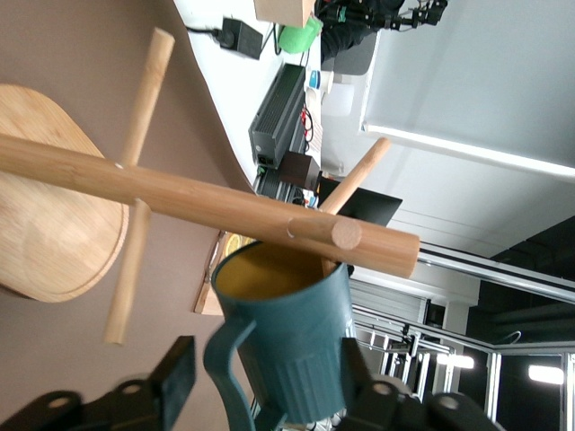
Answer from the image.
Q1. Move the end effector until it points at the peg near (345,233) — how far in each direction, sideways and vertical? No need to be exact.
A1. Right: 2 inches / up: 2 inches

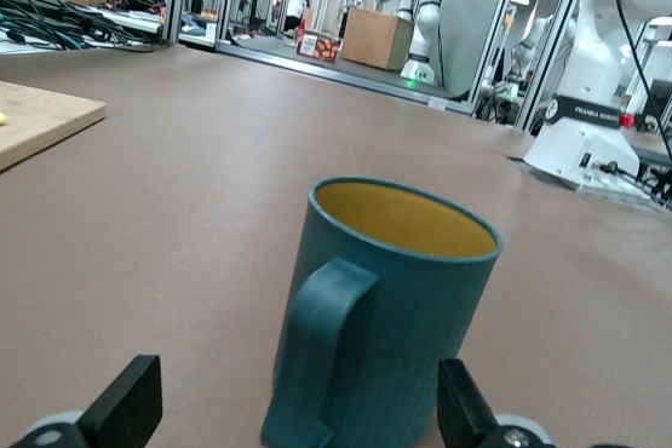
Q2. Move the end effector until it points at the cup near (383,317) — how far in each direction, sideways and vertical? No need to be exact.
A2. Right: 1 inch / up: 1 inch

